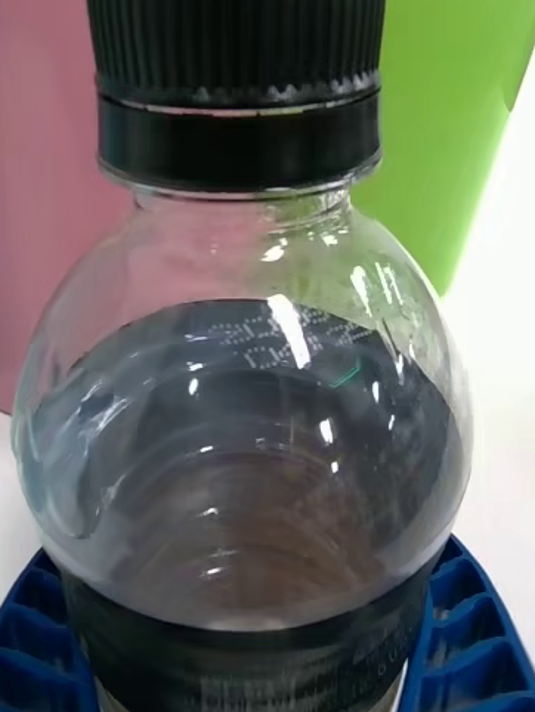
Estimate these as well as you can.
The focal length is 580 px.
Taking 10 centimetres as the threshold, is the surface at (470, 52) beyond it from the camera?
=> yep
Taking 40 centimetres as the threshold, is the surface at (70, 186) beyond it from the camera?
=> nope
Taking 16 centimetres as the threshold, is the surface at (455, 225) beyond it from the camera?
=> yep
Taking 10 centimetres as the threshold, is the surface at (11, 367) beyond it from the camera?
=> yep
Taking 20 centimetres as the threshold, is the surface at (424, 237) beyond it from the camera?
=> yep
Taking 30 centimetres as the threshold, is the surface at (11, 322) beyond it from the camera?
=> nope
